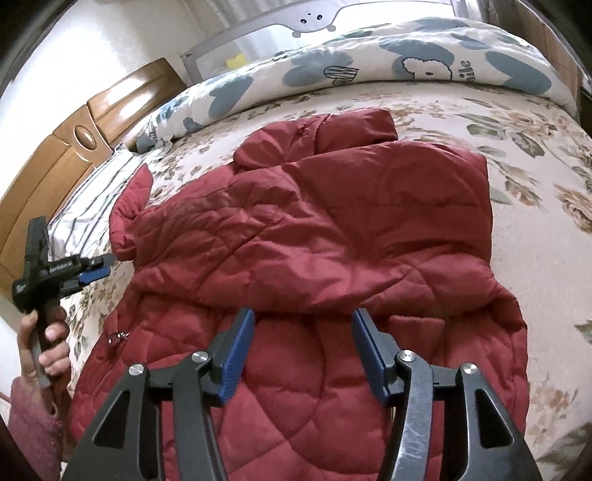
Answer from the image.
Depth estimate for the spot at pixel (340, 177), please. Answer in m. Digits only.
0.200
Depth estimate for the spot at pixel (333, 111), please. Answer in m. Digits only.
0.452
Depth estimate for the spot at pixel (138, 134), please. Answer in m. Digits only.
0.843
Depth estimate for the spot at pixel (164, 80), please. Answer in m. Digits only.
1.041
Depth estimate for the spot at pixel (227, 346), please. Answer in m. Digits only.
0.086
Depth estimate for the spot at pixel (128, 177), please. Answer in m. Digits only.
0.702
Find the distance between the spot at pixel (185, 315) and the camera. Answer in m. Digits only.
0.199
